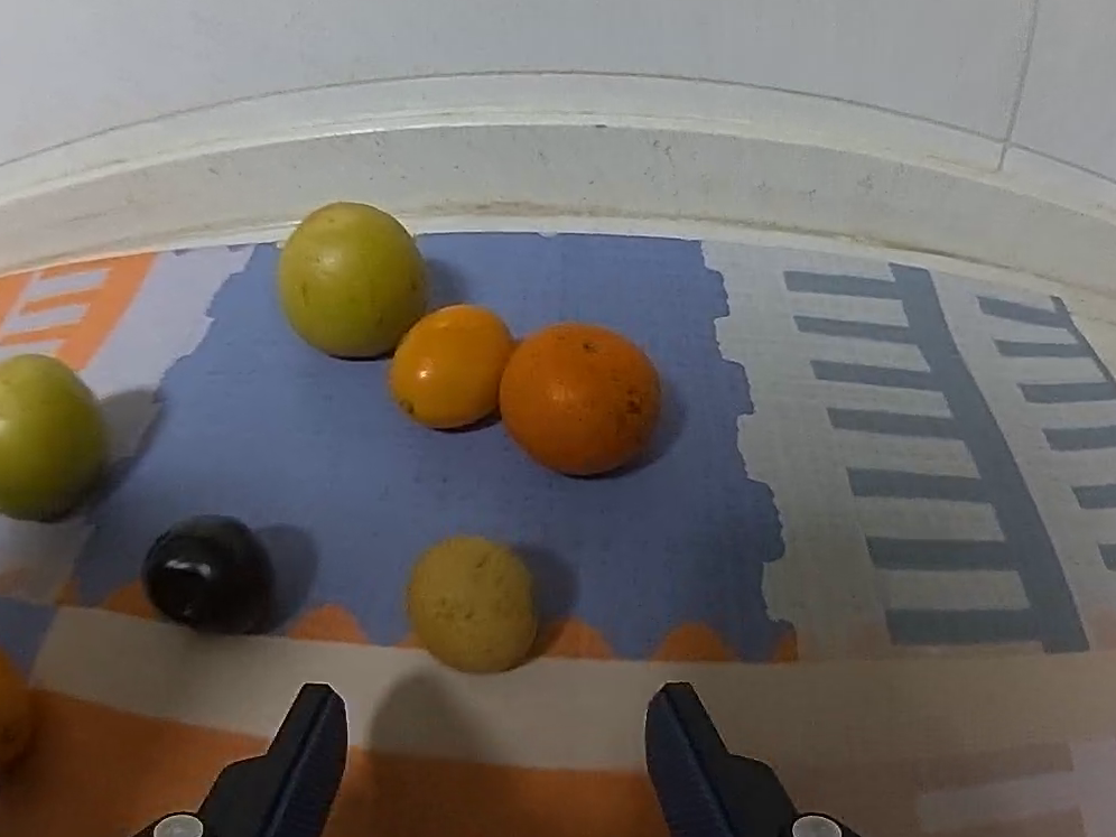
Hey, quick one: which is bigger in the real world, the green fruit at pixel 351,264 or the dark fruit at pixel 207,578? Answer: the green fruit
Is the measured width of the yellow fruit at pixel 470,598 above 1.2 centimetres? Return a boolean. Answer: true
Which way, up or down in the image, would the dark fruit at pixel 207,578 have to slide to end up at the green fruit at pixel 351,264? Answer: up
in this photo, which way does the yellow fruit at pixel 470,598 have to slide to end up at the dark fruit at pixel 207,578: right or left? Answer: left
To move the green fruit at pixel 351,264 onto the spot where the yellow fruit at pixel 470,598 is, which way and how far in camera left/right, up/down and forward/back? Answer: right by 3.8 centimetres, down by 9.0 centimetres, back by 5.7 centimetres
